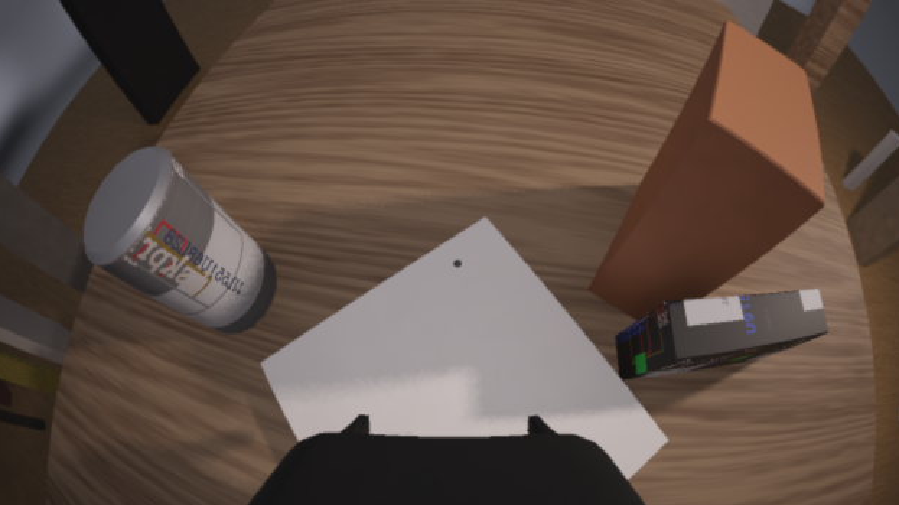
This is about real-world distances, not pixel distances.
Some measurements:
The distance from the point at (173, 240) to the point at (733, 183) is 22.2 cm.
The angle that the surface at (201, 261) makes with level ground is 90°.
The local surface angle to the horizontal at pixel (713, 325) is 0°.
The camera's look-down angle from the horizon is 64°.
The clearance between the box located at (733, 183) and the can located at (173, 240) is 20.1 cm.
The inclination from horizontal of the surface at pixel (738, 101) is 0°.
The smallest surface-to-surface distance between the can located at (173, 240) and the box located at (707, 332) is 21.8 cm.
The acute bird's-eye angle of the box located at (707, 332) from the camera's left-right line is 1°.
